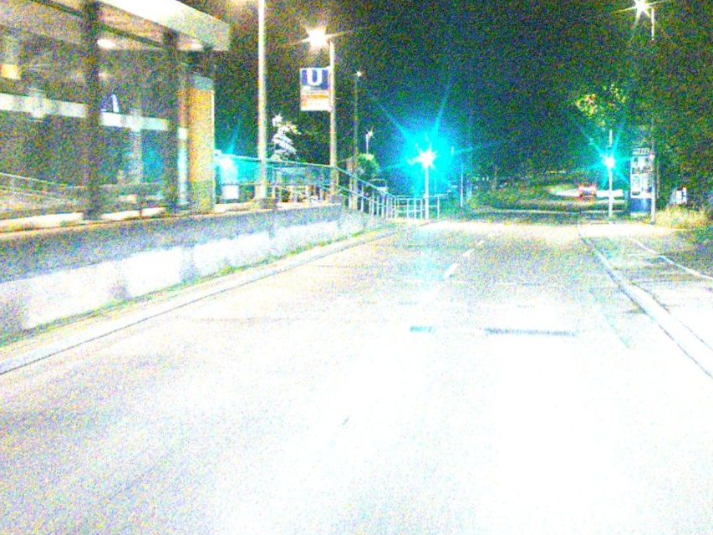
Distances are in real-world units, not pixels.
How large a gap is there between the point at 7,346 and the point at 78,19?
4507mm

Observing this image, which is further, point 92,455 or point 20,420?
point 20,420

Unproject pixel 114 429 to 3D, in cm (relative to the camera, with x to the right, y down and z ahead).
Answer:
(-150, 96, 880)

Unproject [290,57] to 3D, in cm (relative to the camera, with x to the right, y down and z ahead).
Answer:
(-343, -1042, 7067)

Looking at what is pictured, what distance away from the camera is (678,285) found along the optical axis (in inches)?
768

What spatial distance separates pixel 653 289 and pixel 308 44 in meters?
53.4

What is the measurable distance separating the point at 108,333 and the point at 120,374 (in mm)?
2640

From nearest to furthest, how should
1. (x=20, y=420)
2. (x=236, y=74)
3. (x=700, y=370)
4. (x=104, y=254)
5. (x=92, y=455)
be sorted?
(x=92, y=455) → (x=20, y=420) → (x=700, y=370) → (x=104, y=254) → (x=236, y=74)

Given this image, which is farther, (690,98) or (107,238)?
(690,98)

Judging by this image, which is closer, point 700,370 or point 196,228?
point 700,370

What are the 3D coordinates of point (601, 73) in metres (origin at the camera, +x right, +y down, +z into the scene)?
(14.22, -10.75, 77.22)

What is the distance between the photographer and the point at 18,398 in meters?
10.1

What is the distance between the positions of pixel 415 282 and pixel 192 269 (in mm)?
3940

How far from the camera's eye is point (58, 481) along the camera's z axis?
7.27 m

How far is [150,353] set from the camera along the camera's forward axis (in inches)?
501

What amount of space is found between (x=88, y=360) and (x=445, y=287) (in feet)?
30.3

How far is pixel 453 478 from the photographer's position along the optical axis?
23.8ft

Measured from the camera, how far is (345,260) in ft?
90.7

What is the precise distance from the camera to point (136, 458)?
25.7 ft

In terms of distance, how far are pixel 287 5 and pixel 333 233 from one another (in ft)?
133

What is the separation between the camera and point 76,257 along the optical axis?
14.3 metres

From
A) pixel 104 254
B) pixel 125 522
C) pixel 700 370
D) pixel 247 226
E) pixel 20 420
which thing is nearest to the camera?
pixel 125 522

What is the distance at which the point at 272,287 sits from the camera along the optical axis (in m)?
20.6
